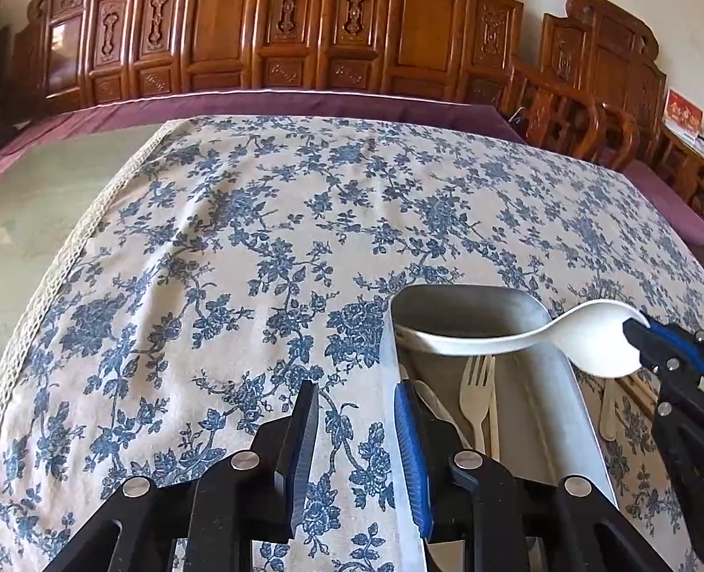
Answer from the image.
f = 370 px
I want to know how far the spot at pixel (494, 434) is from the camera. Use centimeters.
22
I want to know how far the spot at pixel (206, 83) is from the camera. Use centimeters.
107
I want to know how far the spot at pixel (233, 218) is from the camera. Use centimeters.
37
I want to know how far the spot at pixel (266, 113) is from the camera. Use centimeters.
90
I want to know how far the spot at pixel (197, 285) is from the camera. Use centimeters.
30
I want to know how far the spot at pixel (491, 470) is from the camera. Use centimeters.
7
